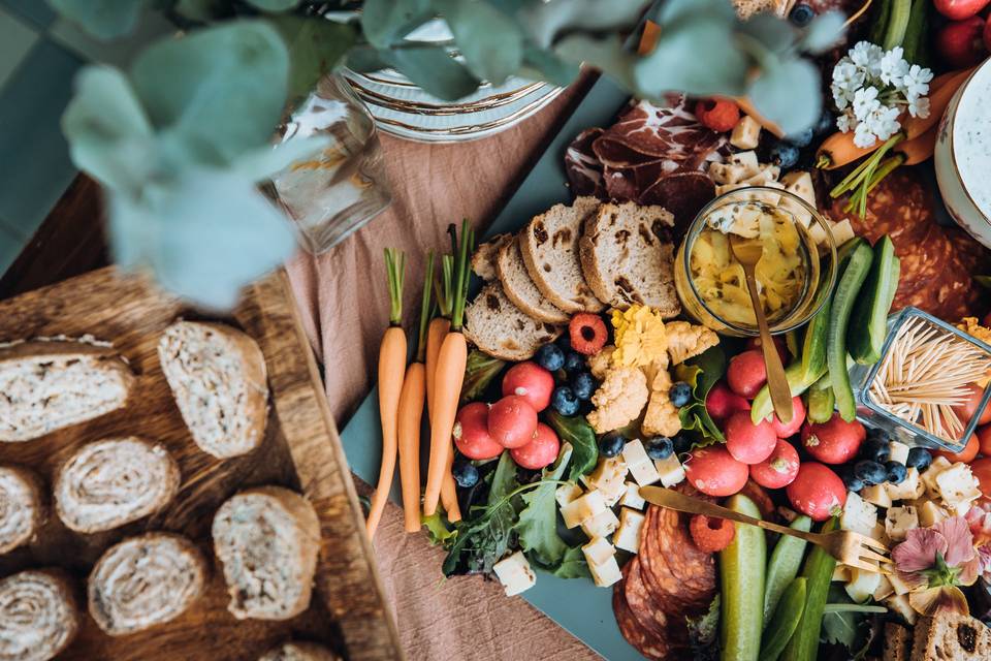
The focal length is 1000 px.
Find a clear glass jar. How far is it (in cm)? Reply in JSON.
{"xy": [808, 248], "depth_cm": 61.0}
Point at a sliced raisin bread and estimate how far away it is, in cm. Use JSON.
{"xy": [560, 255], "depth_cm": 63.5}
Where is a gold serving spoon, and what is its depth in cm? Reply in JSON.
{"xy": [767, 345], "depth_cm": 59.4}
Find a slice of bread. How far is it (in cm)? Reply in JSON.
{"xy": [217, 385], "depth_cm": 50.8}
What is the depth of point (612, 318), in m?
0.628
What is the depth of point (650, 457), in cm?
63.8
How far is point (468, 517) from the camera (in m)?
0.640
